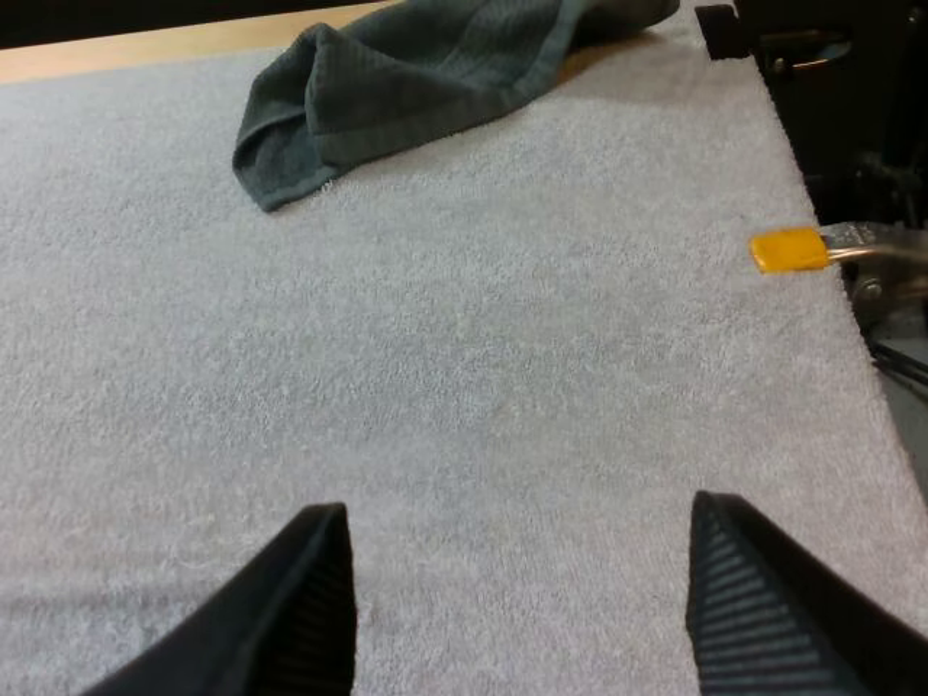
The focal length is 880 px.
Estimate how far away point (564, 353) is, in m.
0.429
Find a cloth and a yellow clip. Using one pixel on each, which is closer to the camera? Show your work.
Cloth: at (421, 71), depth ≈ 53.9 cm
Yellow clip: at (798, 247), depth ≈ 45.0 cm
Depths: 45.0 < 53.9
Answer: yellow clip
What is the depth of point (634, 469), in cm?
38.3
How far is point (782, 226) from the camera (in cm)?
46.3
